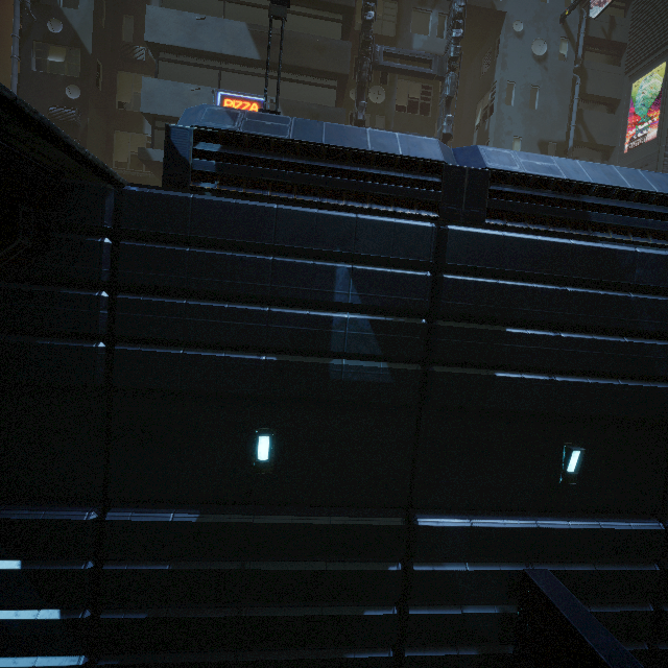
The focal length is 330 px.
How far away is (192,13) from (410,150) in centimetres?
1494

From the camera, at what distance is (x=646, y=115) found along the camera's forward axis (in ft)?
161

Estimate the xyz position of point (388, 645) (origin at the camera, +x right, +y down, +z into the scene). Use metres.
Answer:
(1.16, 6.60, 7.07)

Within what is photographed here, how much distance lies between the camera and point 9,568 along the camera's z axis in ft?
19.8

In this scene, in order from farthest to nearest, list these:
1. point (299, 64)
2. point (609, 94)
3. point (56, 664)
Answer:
point (609, 94) > point (299, 64) > point (56, 664)

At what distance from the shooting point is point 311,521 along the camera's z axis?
21.7 ft

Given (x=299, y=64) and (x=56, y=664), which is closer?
(x=56, y=664)

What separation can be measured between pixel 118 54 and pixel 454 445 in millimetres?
23726

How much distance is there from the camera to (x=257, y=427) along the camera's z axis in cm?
657

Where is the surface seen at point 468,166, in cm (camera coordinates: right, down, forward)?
(294, -367, 731)

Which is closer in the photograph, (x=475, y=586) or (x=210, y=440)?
(x=210, y=440)

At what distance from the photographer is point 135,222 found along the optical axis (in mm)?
5926

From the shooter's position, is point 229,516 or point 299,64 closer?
point 229,516

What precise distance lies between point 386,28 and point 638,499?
2385 cm

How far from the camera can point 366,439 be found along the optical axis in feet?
22.4

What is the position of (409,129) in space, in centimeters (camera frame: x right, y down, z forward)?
(462, -1247, 2041)

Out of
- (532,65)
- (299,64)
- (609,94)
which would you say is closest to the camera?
(299,64)

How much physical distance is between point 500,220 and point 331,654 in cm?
968

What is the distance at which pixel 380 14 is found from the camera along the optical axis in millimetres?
18422

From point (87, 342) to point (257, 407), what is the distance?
325 cm

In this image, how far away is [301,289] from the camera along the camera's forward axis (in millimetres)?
6301

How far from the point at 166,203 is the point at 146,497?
5.53 metres

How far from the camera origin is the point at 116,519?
6191 mm
